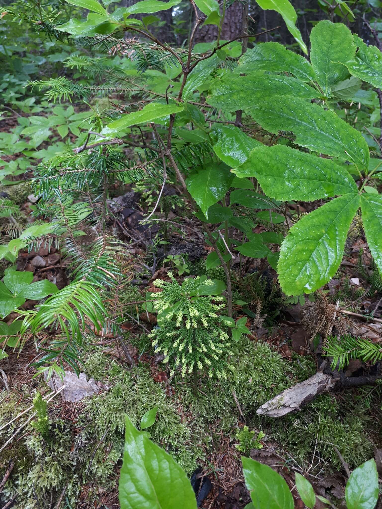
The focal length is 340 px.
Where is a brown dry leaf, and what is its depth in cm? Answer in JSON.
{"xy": [73, 386], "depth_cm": 44.5}
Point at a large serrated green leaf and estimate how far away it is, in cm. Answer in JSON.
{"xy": [296, 174], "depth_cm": 28.7}
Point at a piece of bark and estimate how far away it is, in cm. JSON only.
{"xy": [297, 395], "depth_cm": 43.0}
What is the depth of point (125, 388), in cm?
43.2
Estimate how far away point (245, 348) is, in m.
0.47
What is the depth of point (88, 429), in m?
0.41
